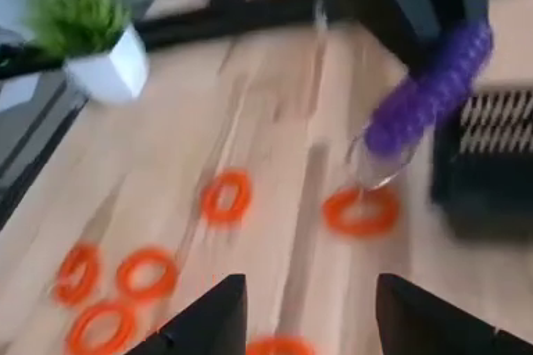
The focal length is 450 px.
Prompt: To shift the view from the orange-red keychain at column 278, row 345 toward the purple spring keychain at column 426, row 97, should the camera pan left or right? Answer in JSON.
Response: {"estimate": "right"}

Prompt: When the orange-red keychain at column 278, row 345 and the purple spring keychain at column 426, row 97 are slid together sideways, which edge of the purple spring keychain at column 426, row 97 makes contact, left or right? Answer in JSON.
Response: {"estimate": "left"}

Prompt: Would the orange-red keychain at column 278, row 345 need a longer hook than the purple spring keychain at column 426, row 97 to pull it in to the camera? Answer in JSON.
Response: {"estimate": "yes"}

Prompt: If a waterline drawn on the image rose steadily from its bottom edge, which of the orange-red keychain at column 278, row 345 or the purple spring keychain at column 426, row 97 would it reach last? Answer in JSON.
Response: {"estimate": "the purple spring keychain"}

